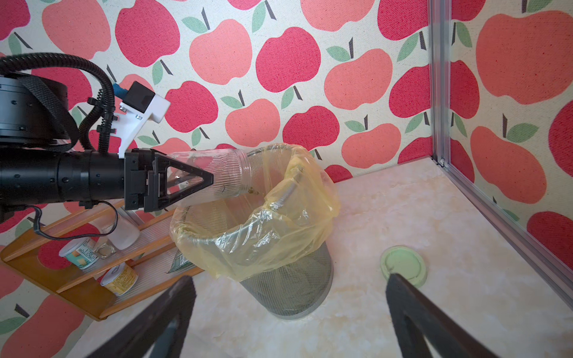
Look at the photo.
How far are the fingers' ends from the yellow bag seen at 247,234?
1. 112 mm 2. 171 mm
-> 2
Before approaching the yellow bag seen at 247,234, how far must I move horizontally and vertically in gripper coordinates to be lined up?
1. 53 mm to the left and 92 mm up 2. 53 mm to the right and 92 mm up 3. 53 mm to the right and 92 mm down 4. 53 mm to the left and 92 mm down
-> 4
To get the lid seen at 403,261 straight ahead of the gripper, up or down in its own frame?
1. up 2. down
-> 2
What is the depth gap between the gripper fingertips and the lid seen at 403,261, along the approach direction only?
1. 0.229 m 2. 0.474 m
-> 1
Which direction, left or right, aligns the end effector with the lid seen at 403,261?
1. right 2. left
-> 1
